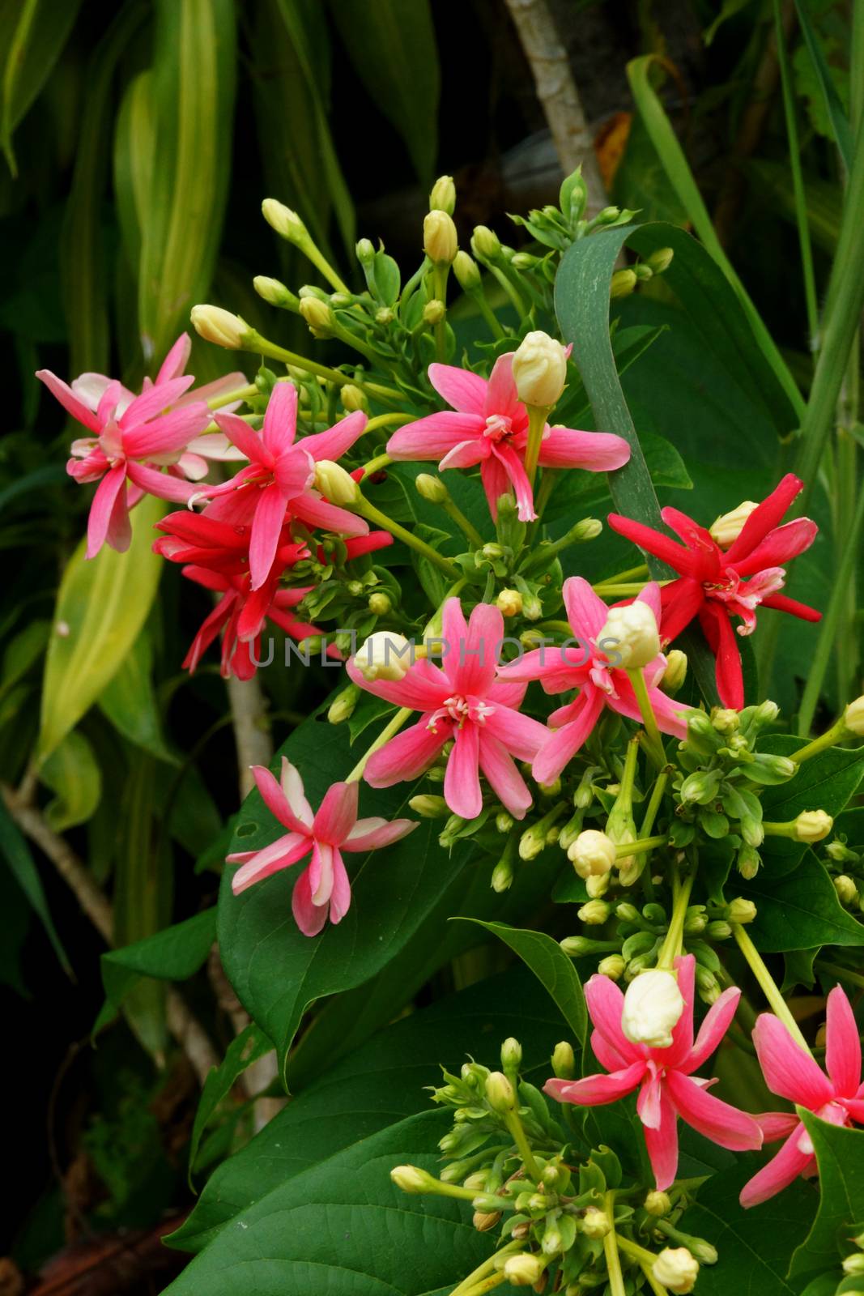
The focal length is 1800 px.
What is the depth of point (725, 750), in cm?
25.4
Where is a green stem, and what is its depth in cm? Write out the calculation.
Position in the image: (768, 985)
Opposite edges: (734, 923), (807, 1053)
Apparent size = sqrt((807 - 734)^2 + (1053 - 923)^2) = 149 px
Real size: about 2.1 cm
Depth = focal length * real size / apparent size = 1800 * 2.1 / 149 = 25.4 cm
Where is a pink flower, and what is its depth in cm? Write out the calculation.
Position in the image: (496, 434)
Opposite edges: (401, 429), (621, 466)
Apparent size = sqrt((621 - 401)^2 + (466 - 429)^2) = 223 px
Real size: about 3.4 cm
Depth = focal length * real size / apparent size = 1800 * 3.4 / 223 = 27.4 cm
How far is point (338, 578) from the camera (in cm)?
29.2
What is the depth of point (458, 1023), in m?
0.338
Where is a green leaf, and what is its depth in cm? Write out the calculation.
Position in the image: (380, 1089)
Opposite edges: (170, 1241), (535, 991)
Apparent size = sqrt((535 - 170)^2 + (1241 - 991)^2) = 442 px
Real size: about 8.2 cm
Depth = focal length * real size / apparent size = 1800 * 8.2 / 442 = 33.4 cm
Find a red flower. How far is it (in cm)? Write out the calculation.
Position in the image: (725, 577)
Opposite edges: (669, 641), (788, 473)
Apparent size = sqrt((788 - 669)^2 + (641 - 473)^2) = 206 px
Real size: about 3.1 cm
Depth = focal length * real size / apparent size = 1800 * 3.1 / 206 = 27.1 cm
